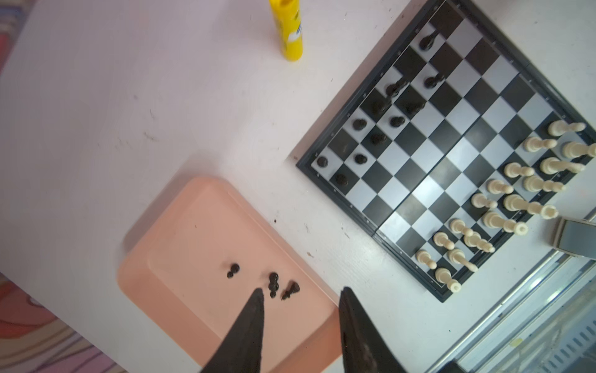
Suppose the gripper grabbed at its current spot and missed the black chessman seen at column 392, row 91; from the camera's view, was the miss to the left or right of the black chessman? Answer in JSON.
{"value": "left"}
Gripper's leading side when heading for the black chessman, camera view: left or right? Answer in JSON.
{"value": "right"}
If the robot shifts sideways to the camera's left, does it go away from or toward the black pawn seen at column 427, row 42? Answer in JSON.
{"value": "away from"}
